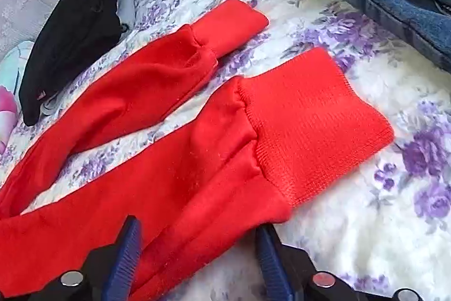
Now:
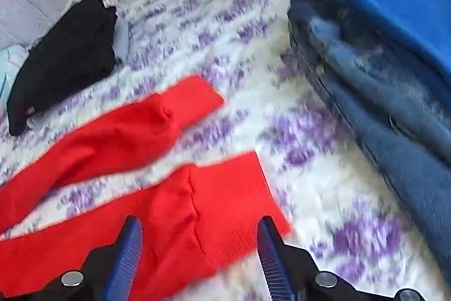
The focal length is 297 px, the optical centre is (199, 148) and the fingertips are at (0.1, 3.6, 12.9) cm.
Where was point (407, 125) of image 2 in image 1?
out of view
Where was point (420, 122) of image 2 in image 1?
out of view
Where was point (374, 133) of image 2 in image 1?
[425, 18]
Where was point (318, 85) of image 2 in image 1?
out of view
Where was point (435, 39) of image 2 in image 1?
out of view
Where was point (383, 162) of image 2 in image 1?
[447, 48]
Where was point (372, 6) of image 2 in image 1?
out of view
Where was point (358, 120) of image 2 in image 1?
[401, 8]
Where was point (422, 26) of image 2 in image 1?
out of view
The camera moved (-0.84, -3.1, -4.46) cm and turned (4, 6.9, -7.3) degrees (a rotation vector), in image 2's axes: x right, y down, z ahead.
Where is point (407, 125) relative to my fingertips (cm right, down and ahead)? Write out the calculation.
In image 1: out of view, so can't triangulate
Depth by eye ≈ 14.7 cm
Right of the camera ≈ 12.6 cm
Down from the camera ≈ -1.4 cm
Offset = (right, down, depth) - fingertips = (12.6, -1.4, 14.7) - (0.1, 3.6, 12.9) = (12.5, -5.0, 1.8) cm
If I closed now, would that point be between the fingertips? no
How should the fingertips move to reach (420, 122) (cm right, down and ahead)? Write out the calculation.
In image 1: out of view, so can't triangulate
Depth by eye ≈ 13.9 cm
Right of the camera ≈ 13.1 cm
Down from the camera ≈ -1.5 cm
Offset = (right, down, depth) - fingertips = (13.1, -1.5, 13.9) - (0.1, 3.6, 12.9) = (13.0, -5.1, 1.0) cm
If I closed now, would that point be between the fingertips? no
